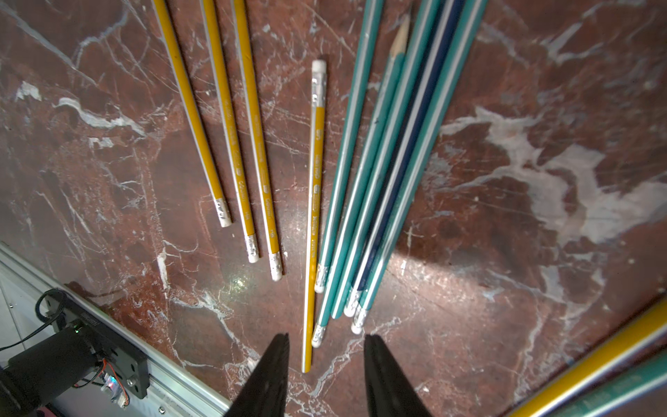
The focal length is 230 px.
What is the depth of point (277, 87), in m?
0.130
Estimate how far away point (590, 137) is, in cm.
8.7
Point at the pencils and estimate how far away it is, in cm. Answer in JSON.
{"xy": [315, 162], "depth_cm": 12.6}
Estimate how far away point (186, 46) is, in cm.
14.5
